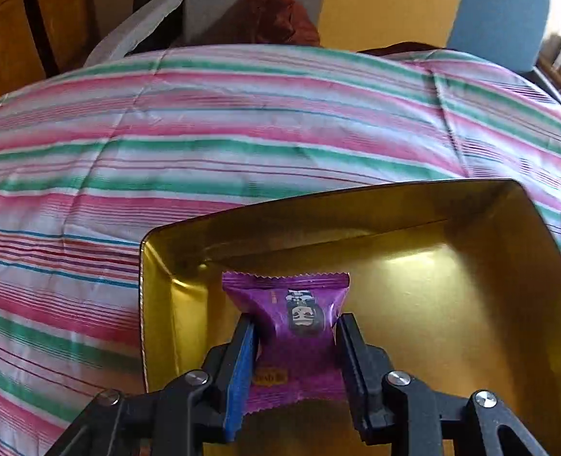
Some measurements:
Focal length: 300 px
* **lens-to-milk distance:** not visible
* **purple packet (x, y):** (x=291, y=315)
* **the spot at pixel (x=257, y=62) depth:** 31 centimeters
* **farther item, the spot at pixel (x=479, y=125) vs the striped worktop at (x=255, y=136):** the spot at pixel (x=479, y=125)
